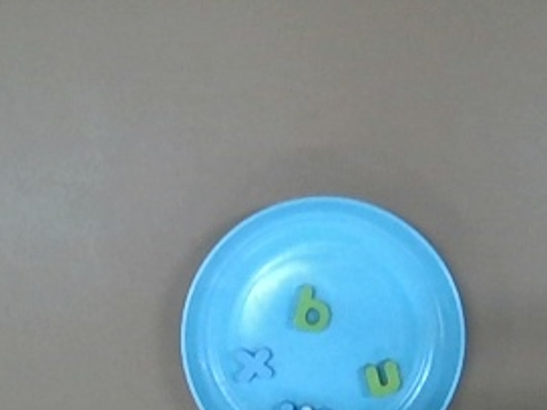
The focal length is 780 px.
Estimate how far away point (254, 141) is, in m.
0.57
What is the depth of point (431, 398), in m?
0.56
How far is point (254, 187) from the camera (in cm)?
57.1
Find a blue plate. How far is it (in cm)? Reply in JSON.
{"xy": [322, 318], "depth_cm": 56.5}
